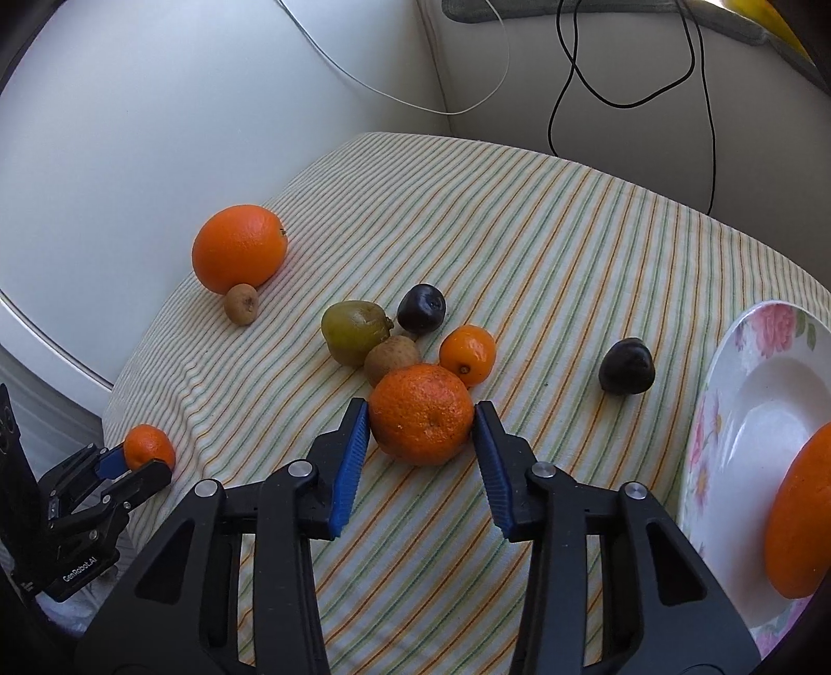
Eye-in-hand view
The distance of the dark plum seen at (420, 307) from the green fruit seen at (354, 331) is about 3.3 centimetres.
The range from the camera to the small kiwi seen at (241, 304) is 18.8 centimetres.
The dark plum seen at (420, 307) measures 2.6 centimetres across.
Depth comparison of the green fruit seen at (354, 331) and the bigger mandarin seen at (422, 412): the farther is the green fruit.
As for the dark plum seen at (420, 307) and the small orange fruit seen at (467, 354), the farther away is the dark plum.
